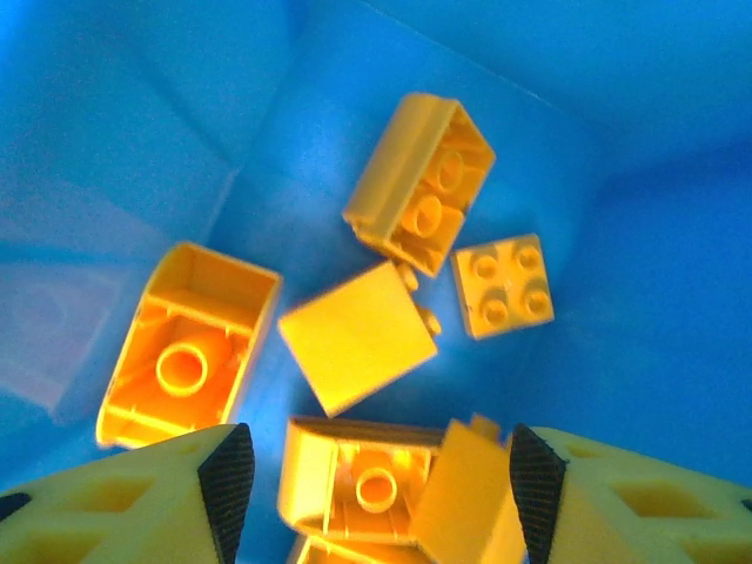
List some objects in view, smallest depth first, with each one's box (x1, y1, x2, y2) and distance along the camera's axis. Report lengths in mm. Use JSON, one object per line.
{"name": "yellow toy brick", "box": [96, 243, 282, 448], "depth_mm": 121}
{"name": "yellow toy brick", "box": [410, 416, 525, 564], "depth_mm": 133}
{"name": "yellow toy brick", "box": [278, 262, 441, 417], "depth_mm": 135}
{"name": "yellow toy brick", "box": [343, 93, 496, 276], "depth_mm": 144}
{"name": "yellow toy brick", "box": [277, 417, 443, 545], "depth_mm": 151}
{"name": "yellow toy brick", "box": [452, 235, 553, 340], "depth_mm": 163}
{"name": "blue plastic bin", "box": [0, 0, 752, 563], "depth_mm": 164}

